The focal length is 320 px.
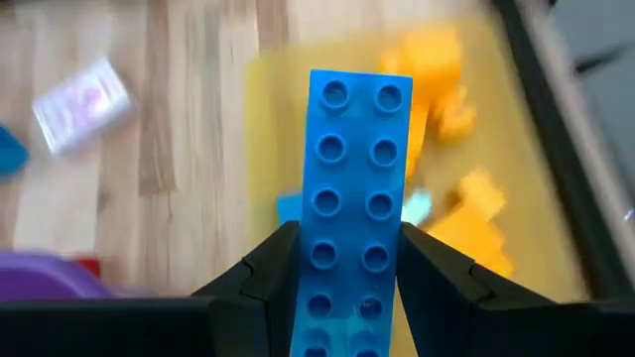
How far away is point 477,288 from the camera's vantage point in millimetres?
63

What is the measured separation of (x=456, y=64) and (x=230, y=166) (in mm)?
207

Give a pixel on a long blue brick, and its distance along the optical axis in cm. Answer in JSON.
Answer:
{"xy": [354, 202], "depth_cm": 9.8}

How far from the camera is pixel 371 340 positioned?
10.1 centimetres

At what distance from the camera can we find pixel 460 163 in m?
0.265

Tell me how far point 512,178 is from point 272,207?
0.199 m

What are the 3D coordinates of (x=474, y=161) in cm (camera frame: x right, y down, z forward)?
(12.9, -1.6, 26.5)

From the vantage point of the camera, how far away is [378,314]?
100mm

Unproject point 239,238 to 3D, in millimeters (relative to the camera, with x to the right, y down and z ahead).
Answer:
(-68, 51, 282)

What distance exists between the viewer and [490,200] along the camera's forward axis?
0.730 ft

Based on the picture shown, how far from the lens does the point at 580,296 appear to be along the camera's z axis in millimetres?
224

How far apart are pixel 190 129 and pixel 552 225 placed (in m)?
0.325

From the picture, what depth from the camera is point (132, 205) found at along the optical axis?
307 mm

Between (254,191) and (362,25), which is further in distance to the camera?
(362,25)

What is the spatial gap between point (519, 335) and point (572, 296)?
0.240 meters

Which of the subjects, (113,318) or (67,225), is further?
(67,225)

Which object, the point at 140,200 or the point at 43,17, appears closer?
the point at 140,200

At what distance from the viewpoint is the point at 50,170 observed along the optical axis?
334 mm
